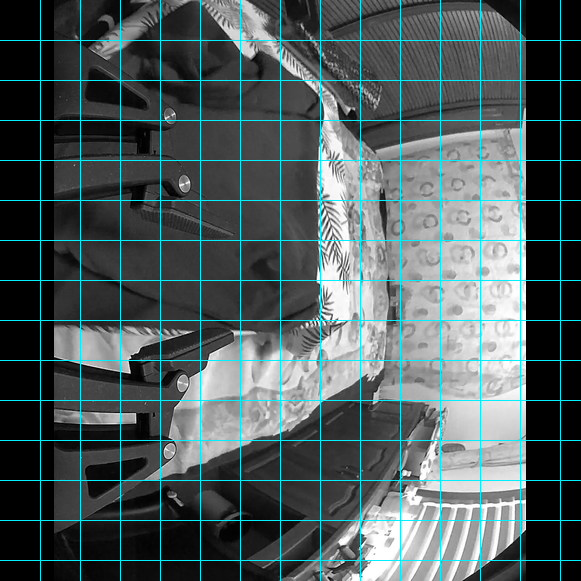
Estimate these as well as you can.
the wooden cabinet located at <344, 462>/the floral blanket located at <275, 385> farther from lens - The wooden cabinet
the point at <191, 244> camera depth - 170 mm
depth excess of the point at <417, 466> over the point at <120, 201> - 910 mm
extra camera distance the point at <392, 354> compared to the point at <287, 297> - 1672 mm
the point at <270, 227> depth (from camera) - 236 mm
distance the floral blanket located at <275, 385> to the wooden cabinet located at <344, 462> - 861 mm
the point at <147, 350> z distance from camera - 69 mm
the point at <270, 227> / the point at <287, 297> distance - 73 mm
